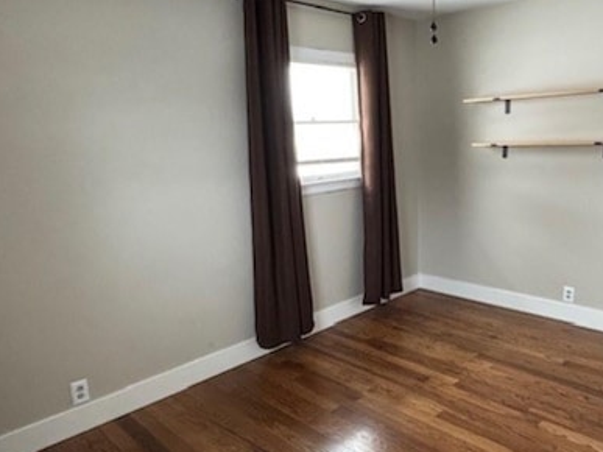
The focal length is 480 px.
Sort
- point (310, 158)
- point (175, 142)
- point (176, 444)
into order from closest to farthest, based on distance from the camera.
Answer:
point (176, 444) < point (175, 142) < point (310, 158)

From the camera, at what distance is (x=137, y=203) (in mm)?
2817

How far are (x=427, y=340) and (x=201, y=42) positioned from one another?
244 cm

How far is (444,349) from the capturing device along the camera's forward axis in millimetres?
3216

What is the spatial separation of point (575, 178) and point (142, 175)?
2923 mm

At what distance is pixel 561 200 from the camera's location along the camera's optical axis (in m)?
3.44

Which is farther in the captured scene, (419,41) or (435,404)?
(419,41)

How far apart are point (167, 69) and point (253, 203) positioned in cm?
89

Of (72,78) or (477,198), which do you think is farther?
(477,198)

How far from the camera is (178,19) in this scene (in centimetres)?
290

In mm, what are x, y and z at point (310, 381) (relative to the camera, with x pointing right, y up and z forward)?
(67, -974, 2965)

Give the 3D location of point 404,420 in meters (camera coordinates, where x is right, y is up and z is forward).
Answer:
(0.55, -1.04, 2.44)

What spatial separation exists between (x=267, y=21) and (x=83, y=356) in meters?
2.19

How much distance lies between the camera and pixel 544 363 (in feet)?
9.41

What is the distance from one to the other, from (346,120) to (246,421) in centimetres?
239

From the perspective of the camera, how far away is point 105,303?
274cm

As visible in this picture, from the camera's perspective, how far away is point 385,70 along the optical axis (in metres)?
3.88

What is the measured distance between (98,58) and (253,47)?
34.1 inches

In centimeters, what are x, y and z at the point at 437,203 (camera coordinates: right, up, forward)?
(126, 21, 432)

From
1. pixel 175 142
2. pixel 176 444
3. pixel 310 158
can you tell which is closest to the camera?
pixel 176 444

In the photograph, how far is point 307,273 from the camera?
137 inches

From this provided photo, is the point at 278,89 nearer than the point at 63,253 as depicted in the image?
No

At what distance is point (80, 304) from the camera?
105 inches
